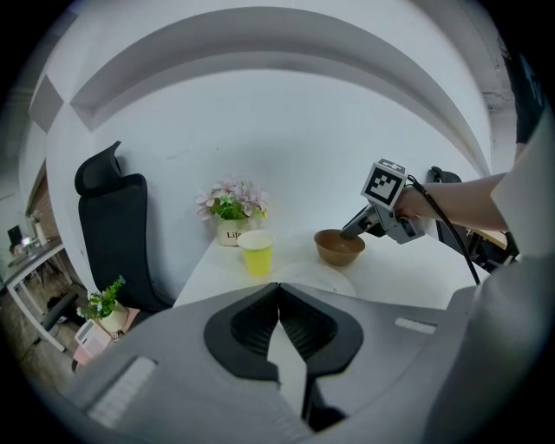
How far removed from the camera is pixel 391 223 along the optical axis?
0.19 meters

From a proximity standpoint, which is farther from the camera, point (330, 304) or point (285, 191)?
point (285, 191)

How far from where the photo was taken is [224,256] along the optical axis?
1.061 feet

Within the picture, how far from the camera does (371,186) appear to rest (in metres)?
0.20

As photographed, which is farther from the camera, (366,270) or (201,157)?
(201,157)

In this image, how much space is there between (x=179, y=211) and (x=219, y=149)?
26.8 centimetres

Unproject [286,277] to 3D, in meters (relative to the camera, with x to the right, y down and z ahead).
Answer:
(0.018, 0.113, 0.245)

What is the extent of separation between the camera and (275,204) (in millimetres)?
459

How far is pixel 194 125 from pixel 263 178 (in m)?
0.30

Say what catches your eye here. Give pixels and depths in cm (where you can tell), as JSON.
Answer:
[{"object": "clear plate", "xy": [323, 278]}, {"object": "brown bowl", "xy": [338, 248], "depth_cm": 31.8}, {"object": "black chair", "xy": [113, 225]}, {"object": "yellow cup", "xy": [256, 254], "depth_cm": 23.1}]

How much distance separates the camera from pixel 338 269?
10.31 inches

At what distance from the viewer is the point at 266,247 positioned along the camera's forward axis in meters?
0.23

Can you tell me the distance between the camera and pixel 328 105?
0.36 m

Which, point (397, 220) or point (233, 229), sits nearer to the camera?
point (397, 220)

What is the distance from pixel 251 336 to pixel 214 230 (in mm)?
450

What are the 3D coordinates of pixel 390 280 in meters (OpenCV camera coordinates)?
(0.236, 0.125, 0.208)

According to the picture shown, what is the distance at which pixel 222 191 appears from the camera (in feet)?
1.05

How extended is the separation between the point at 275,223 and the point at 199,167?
33.0cm
